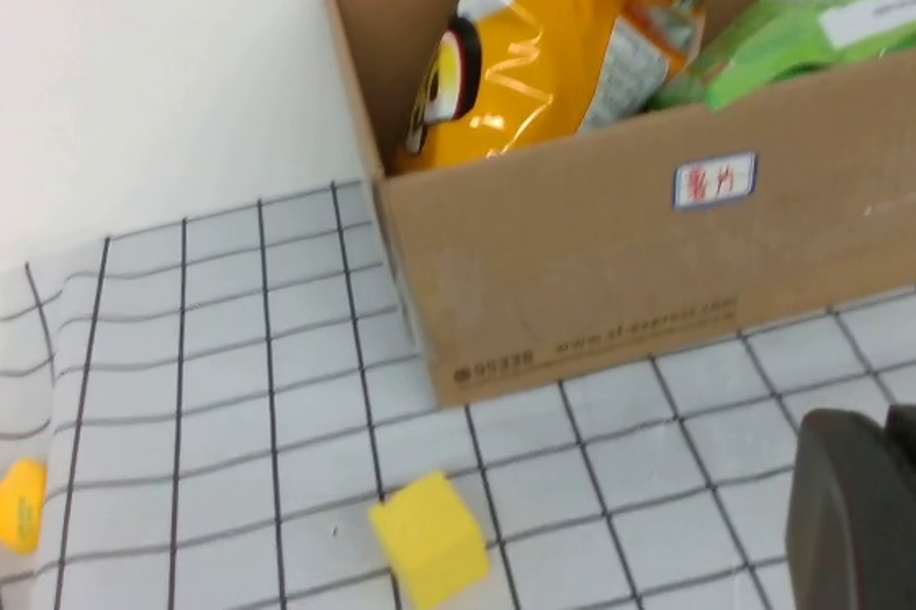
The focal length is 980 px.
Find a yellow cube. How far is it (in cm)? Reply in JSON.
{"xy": [429, 535], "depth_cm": 40.8}
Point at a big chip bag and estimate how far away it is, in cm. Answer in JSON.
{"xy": [578, 17], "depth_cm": 48.3}
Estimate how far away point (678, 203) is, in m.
0.435
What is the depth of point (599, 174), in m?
0.412
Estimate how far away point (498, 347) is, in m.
0.471
